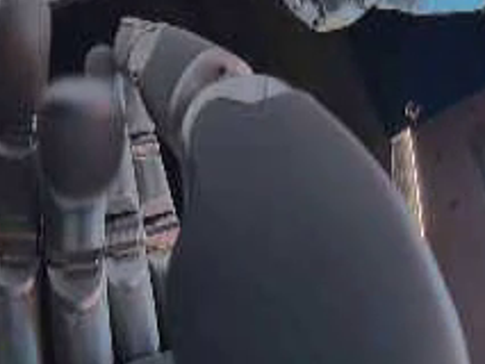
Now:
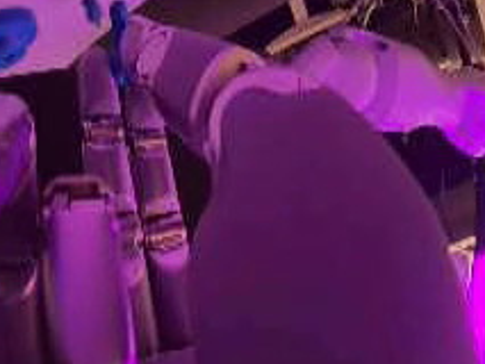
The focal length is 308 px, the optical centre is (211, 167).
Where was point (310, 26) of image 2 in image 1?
out of view
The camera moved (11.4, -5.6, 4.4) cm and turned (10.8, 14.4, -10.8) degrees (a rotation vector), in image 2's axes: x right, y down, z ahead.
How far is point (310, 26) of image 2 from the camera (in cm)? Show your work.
In image 1: out of view, so can't triangulate
Estimated depth ≈ 151.0 cm
